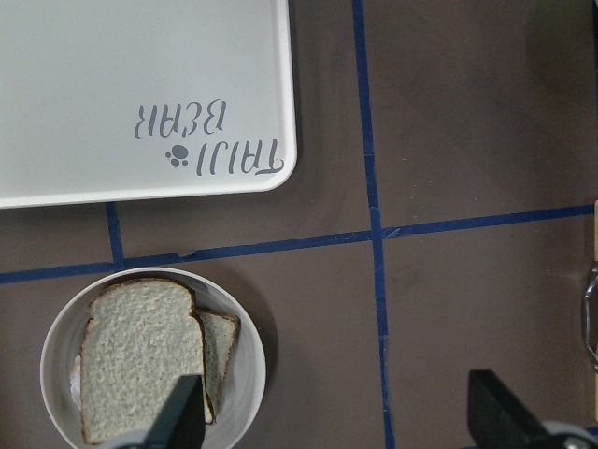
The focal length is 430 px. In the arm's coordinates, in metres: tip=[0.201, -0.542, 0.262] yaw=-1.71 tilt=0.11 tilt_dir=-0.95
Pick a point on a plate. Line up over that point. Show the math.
Plate: at (246, 378)
Spot straight below the gripper: (293, 274)
Error right in the picture ≈ -0.049 m
Error up in the picture ≈ -0.099 m
Picture right, in the arm's axes = (cos(yaw), sin(yaw)) = (cos(-1.71), sin(-1.71)) = (-0.139, -0.990)
Picture up, in the arm's axes = (-sin(yaw), cos(yaw)) = (0.990, -0.139)
Move = error right × picture right + error up × picture up = -0.049 × (-0.139, -0.990) + (-0.099) × (0.990, -0.139) = (-0.091, 0.062) m
Goal = tip + move = (0.201, -0.542) + (-0.091, 0.062) = (0.110, -0.480) m
Length of the move = √((-0.091)² + 0.062²) = 0.110 m
Lined up to begin with (within 0.02 m)? 0.110 ≥ 0.02, so no
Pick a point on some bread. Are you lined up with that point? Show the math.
Bread: at (144, 332)
Spot straight below the gripper: (293, 274)
Error right in the picture ≈ -0.135 m
Error up in the picture ≈ -0.041 m
Picture right, in the arm's axes = (cos(yaw), sin(yaw)) = (cos(-1.71), sin(-1.71)) = (-0.139, -0.990)
Picture up, in the arm's axes = (-sin(yaw), cos(yaw)) = (0.990, -0.139)
Move = error right × picture right + error up × picture up = -0.135 × (-0.139, -0.990) + (-0.041) × (0.990, -0.139) = (-0.022, 0.139) m
Goal = tip + move = (0.201, -0.542) + (-0.022, 0.139) = (0.179, -0.403) m
Length of the move = √((-0.022)² + 0.139²) = 0.141 m
Lined up (within 0.02 m)? 0.141 ≥ 0.02, so no
